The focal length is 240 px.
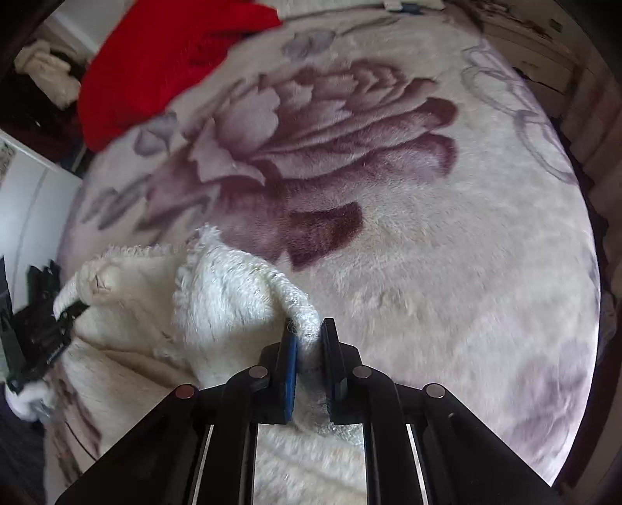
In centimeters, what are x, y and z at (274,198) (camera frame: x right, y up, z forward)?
(-3.6, 6.6, 23.5)

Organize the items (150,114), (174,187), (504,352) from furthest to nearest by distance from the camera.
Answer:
(150,114) > (174,187) > (504,352)

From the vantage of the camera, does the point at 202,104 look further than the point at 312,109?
Yes

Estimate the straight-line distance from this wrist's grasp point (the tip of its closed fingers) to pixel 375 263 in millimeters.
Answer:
84

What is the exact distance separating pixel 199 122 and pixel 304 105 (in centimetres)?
20.5

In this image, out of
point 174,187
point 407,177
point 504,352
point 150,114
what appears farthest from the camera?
point 150,114

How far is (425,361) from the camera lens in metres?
0.152

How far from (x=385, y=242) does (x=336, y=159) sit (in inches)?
4.07

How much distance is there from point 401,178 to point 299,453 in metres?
0.261

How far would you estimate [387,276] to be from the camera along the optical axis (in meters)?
0.179

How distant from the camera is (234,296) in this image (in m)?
0.124

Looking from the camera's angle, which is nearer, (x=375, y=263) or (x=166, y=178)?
(x=375, y=263)

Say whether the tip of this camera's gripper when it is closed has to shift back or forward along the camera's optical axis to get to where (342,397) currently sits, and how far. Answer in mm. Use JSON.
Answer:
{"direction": "back", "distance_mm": 56}

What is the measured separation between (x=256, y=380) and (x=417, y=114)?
290 millimetres

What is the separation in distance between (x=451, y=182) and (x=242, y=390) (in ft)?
0.732

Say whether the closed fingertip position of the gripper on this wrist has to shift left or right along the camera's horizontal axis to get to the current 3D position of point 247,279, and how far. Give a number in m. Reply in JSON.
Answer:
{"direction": "left", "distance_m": 0.034}

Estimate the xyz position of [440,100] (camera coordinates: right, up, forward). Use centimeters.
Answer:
(16.1, 20.2, 21.1)

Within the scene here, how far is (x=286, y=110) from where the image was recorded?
10.82 inches

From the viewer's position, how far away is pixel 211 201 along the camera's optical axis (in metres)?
0.264

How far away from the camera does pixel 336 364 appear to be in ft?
0.274

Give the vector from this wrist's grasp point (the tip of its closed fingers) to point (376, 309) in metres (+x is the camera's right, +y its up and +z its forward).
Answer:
(0.050, 0.002, 0.046)

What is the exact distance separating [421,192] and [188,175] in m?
0.301

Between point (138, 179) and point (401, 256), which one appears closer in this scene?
point (401, 256)

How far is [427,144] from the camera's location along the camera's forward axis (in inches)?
7.89

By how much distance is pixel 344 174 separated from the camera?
21.8 cm

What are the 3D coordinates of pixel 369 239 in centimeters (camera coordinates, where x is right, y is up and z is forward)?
(4.9, 2.0, 19.2)

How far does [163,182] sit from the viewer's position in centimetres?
31.6
